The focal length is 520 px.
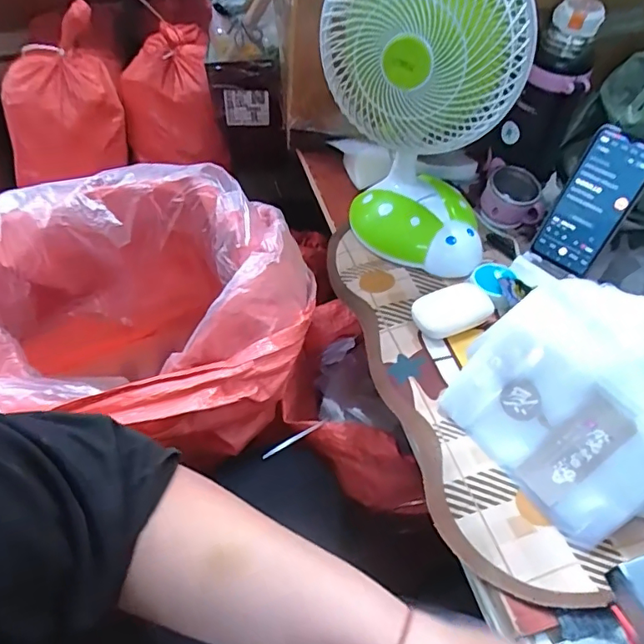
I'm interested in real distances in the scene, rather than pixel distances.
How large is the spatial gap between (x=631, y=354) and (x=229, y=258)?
39.6 centimetres

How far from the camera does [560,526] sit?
0.452m

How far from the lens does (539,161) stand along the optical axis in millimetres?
762

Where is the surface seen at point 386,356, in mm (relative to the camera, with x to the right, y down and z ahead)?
(71, 38, 578)

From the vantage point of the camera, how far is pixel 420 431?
1.698ft

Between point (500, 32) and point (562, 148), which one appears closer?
point (500, 32)

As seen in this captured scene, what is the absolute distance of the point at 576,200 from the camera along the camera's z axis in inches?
24.48

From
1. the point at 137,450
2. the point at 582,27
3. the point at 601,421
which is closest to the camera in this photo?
the point at 137,450

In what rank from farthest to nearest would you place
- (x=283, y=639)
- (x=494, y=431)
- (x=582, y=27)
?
1. (x=582, y=27)
2. (x=494, y=431)
3. (x=283, y=639)

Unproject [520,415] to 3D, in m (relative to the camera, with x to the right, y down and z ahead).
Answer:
(0.186, 0.088, 0.491)

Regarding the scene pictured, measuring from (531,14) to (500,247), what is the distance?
284 millimetres

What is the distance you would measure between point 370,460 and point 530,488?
194mm

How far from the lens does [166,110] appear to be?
0.963 metres

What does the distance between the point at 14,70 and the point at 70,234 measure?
0.478 m

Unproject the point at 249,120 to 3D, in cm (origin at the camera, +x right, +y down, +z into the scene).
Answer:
(-12.1, -33.9, 87.9)

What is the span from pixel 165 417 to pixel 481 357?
1.018ft

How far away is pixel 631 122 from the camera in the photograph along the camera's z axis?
56.0cm

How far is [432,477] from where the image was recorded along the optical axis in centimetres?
48.2

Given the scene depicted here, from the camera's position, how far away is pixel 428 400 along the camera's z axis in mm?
537

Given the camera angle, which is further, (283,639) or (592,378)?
(592,378)

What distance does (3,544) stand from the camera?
0.787ft

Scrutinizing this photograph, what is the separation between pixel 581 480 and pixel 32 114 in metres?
0.963

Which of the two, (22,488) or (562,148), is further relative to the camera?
(562,148)
